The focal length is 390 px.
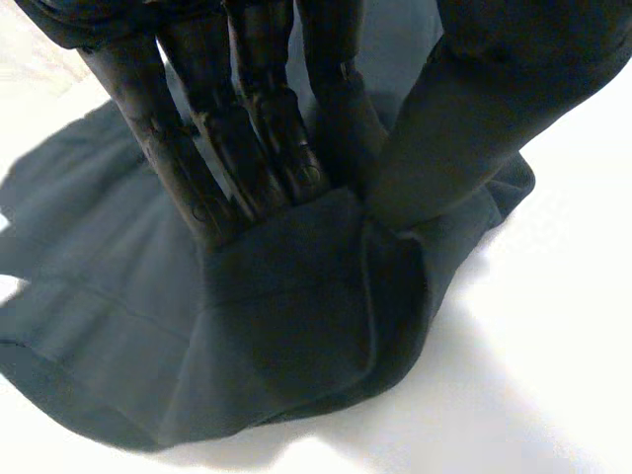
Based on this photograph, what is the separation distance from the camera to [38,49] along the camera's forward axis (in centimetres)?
65.9

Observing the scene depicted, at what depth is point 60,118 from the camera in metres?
0.64

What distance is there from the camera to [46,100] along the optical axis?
68.9 cm

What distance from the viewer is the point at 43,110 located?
0.69 m

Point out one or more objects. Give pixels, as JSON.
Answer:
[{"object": "shorts", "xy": [287, 337]}]
